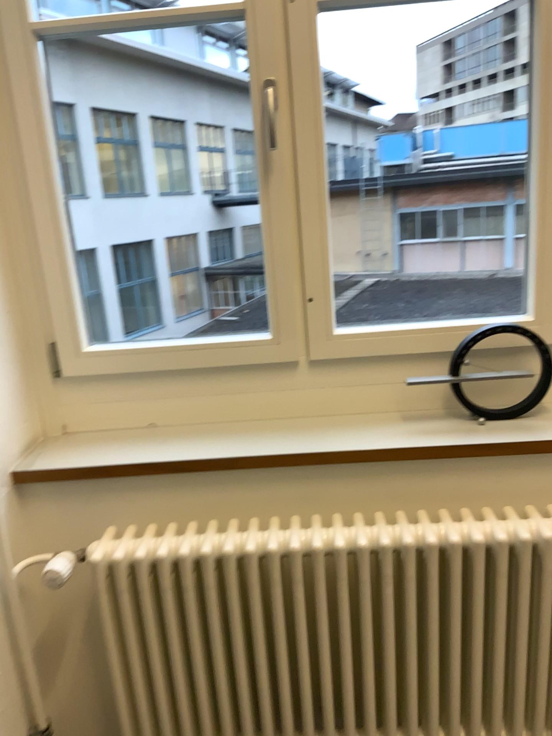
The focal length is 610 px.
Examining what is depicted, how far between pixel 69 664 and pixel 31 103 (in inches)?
52.2

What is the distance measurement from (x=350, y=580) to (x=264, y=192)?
0.88m

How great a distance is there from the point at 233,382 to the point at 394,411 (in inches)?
16.2

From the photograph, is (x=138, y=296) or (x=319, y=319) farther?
(x=138, y=296)

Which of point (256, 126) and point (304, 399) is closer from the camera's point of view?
point (256, 126)

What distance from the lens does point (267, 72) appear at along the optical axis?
1.35 m

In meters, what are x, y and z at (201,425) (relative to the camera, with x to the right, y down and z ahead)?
(-0.19, 0.17, 1.55)

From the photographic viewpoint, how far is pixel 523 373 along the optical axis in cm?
150

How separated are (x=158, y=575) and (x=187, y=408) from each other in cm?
42

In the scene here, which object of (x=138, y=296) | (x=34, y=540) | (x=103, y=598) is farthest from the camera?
(x=138, y=296)

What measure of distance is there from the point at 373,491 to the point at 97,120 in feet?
10.8

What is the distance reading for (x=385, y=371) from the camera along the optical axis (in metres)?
1.53

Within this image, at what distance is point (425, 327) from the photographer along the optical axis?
4.89 ft

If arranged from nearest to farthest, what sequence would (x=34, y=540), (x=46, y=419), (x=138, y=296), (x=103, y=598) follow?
(x=103, y=598) → (x=34, y=540) → (x=46, y=419) → (x=138, y=296)

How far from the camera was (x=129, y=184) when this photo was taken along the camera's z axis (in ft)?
13.0

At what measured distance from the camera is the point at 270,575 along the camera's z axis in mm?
1274

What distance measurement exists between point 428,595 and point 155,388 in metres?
0.80

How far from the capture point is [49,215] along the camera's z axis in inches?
56.5

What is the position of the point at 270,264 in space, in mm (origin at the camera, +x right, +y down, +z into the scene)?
(-11, -224, 1444)

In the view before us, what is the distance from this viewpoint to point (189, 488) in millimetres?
1430

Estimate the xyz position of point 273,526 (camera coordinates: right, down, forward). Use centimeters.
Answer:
(0, 36, 135)

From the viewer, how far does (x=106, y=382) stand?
5.12ft

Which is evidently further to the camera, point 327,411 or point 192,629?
point 327,411
